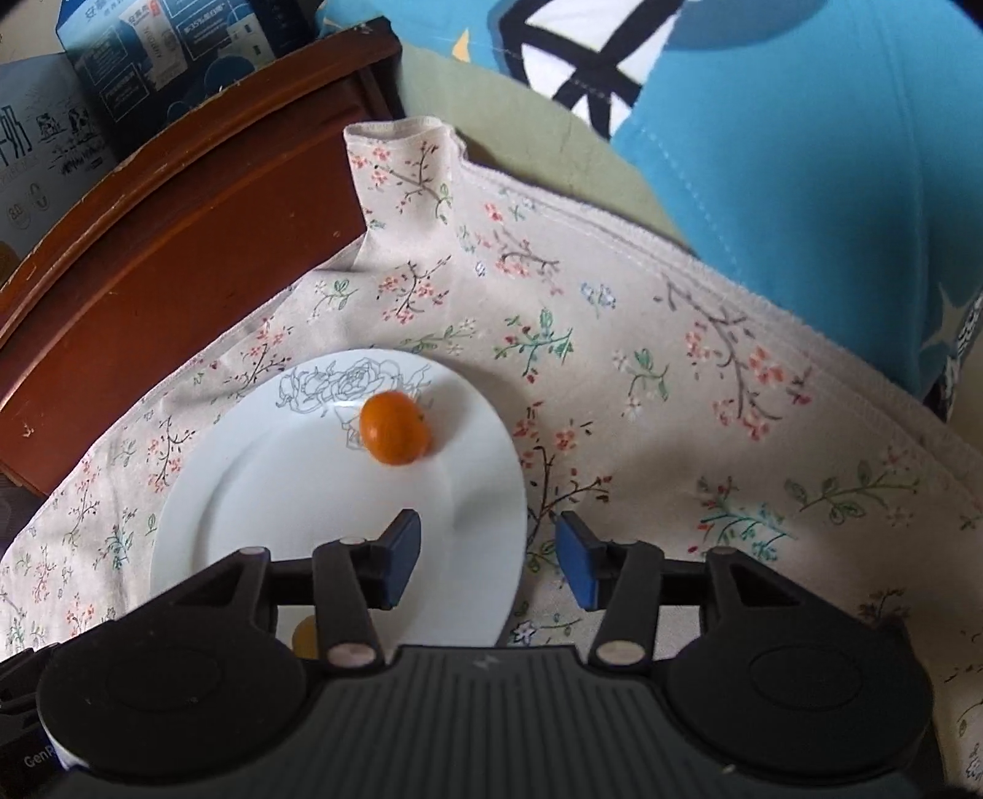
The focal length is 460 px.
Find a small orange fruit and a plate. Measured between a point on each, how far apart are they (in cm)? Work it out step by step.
Small orange fruit: pixel (395, 429), depth ≈ 18.3 cm
Plate: pixel (246, 504), depth ≈ 20.9 cm
Offset across the image ≈ 9.6 cm
Depth offset = 20.9 − 18.3 = 2.6 cm
Total distance = √(offset across the image² + depth offset²) = √(9.6² + 2.6²) = 9.9 cm
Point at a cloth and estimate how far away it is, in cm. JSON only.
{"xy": [676, 369], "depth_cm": 14.7}
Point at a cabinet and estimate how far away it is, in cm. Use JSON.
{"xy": [185, 234], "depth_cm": 23.2}
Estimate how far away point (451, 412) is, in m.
0.201
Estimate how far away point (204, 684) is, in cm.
4.3
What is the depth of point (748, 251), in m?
0.090
